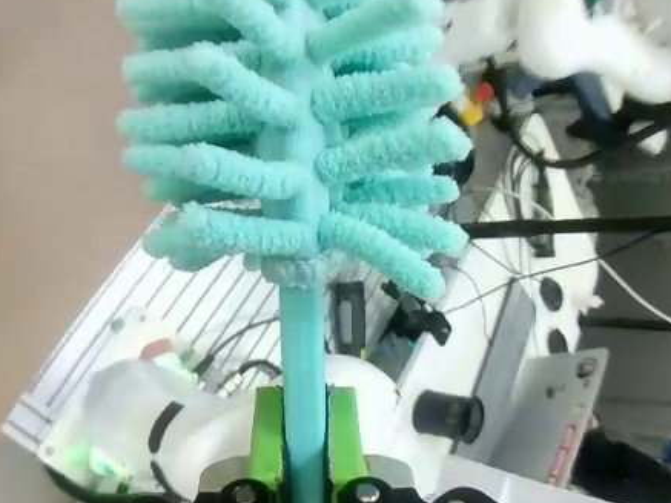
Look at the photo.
The teal duster seen at 297,89 lies at roughly 0.103 metres from the camera.
The segment joining the spot at 243,141 and the teal duster seen at 297,89 has a length of 0.014 metres.
A straight line from the spot at 315,364 to the spot at 129,101 would be 0.513 metres long.
In this photo, of the spot at 315,364 and the spot at 641,220, the one closer to the camera is the spot at 315,364.
As far as I can tell, the spot at 243,141 is 0.106 metres from the camera.
